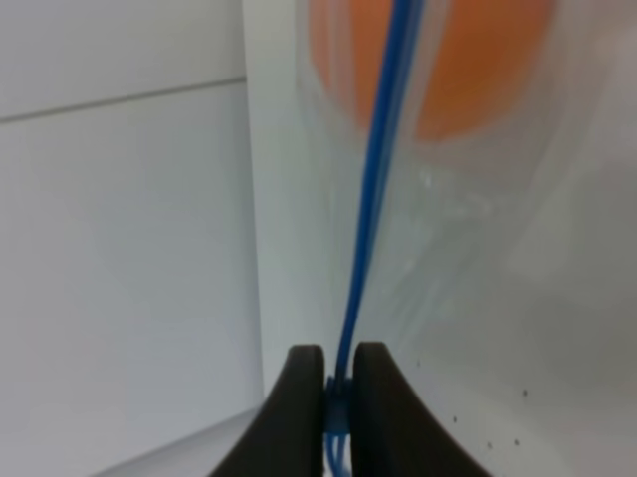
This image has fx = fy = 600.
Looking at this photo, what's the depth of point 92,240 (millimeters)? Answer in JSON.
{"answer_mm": 489}
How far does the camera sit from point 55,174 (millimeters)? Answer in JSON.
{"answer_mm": 451}
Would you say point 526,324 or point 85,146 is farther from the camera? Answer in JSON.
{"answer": "point 85,146"}
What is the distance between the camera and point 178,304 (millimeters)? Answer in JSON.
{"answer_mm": 565}
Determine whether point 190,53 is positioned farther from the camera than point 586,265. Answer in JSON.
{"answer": true}
